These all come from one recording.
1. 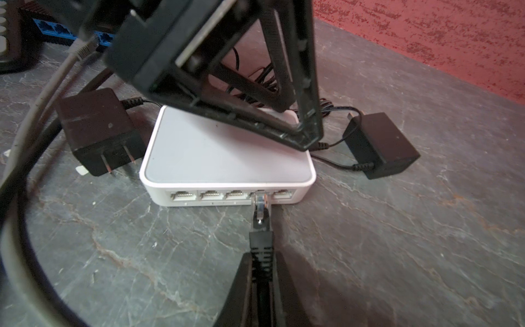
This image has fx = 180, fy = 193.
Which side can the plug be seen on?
Left.
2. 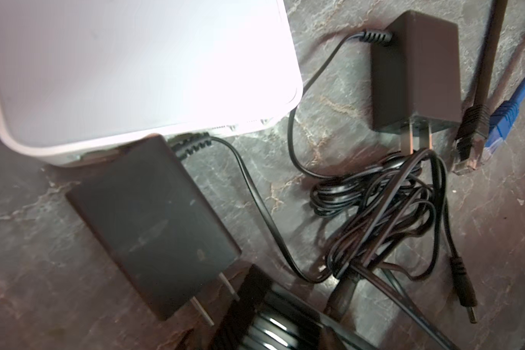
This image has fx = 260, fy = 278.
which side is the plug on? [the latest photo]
Right.
